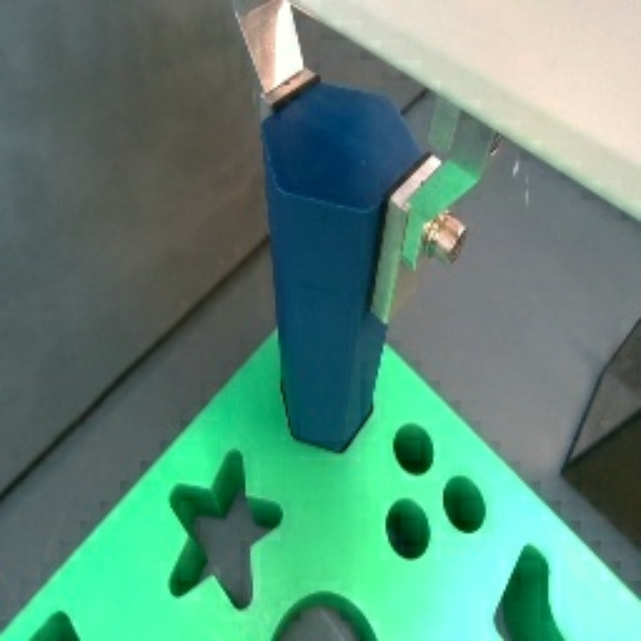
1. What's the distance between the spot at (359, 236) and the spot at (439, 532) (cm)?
12
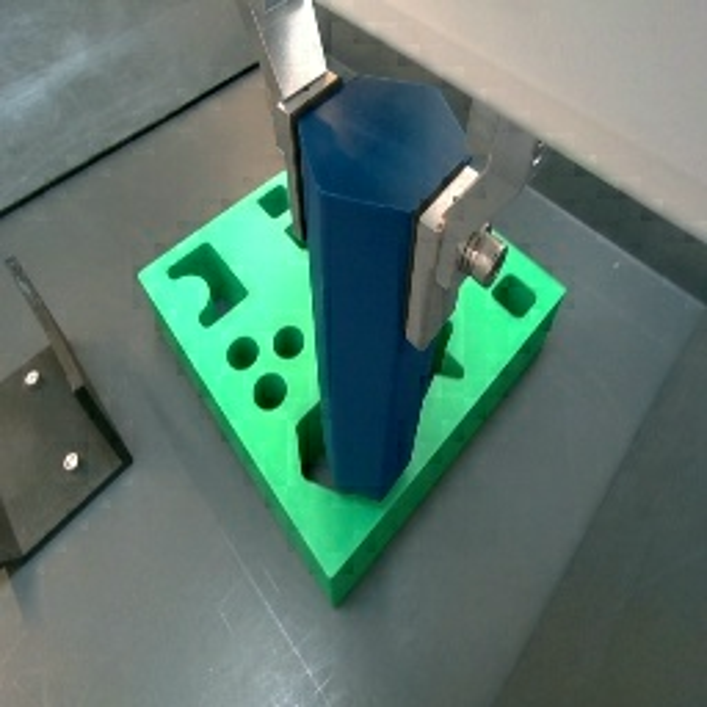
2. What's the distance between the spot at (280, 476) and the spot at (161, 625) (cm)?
10
